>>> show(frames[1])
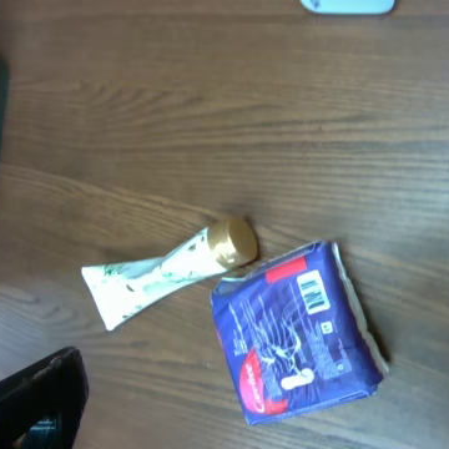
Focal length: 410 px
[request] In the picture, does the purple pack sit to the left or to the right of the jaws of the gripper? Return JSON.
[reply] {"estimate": "right"}
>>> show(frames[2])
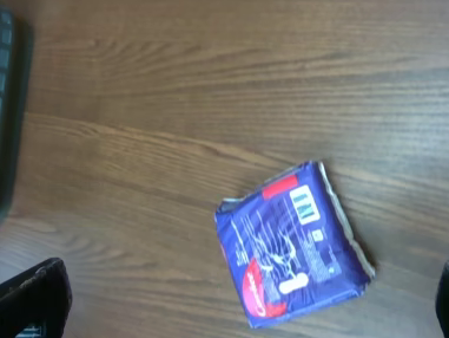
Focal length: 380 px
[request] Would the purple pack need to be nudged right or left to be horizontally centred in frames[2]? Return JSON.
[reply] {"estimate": "left"}
